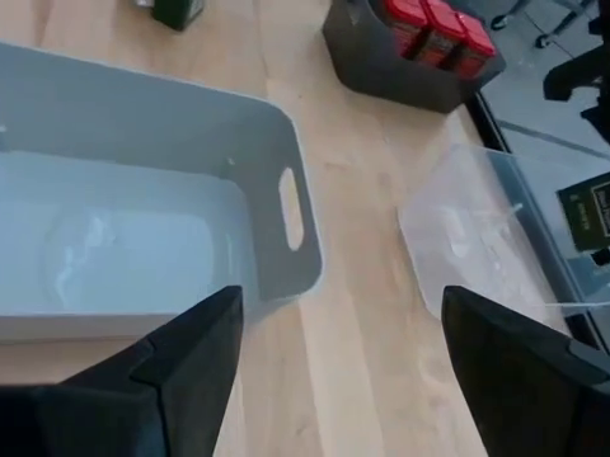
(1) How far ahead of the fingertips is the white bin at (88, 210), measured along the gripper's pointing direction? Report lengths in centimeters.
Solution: The white bin at (88, 210): 15.5 cm.
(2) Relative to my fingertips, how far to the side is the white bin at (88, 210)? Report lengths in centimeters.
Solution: Estimate: 14.9 cm left.
